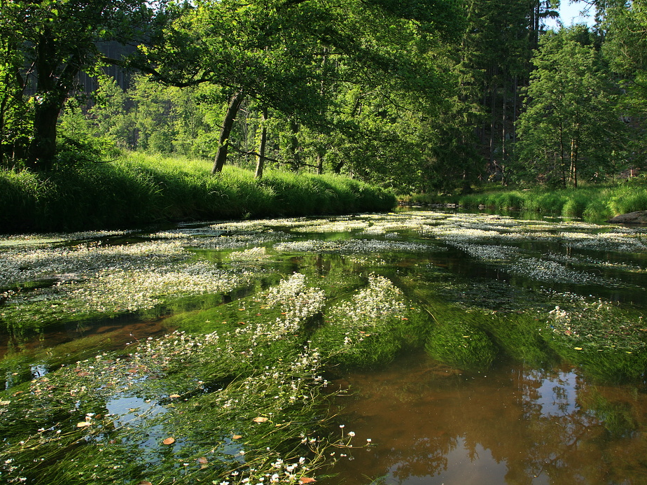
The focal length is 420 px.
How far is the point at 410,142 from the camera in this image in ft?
68.4

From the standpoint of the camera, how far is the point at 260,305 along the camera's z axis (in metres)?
3.95

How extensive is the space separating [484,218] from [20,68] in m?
16.7

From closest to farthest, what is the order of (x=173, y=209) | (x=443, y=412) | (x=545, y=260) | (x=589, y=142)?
(x=443, y=412) < (x=545, y=260) < (x=173, y=209) < (x=589, y=142)

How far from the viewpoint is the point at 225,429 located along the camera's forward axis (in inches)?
74.5

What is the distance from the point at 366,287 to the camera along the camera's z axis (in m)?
4.81

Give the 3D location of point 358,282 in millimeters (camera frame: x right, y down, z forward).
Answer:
(437, 488, 5078)

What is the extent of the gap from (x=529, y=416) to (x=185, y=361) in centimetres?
199

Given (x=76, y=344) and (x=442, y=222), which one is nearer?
(x=76, y=344)

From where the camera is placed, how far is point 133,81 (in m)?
56.3

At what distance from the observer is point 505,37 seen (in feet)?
149

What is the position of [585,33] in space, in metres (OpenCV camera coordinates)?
(35.17, -28.06, 54.57)

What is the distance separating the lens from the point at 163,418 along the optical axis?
1.98 meters

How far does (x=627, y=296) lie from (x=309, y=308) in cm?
349

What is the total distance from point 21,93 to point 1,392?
12.1m

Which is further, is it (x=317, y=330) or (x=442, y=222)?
(x=442, y=222)

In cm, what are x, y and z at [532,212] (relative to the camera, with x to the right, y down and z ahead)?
(1297, -187, 2535)

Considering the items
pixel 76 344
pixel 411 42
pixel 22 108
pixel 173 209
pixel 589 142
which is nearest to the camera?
pixel 76 344

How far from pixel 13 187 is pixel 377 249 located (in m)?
7.98

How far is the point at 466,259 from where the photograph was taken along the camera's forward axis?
691 cm

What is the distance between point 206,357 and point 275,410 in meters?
0.83

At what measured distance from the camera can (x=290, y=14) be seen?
45.8ft

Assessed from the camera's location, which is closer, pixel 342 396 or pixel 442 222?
pixel 342 396
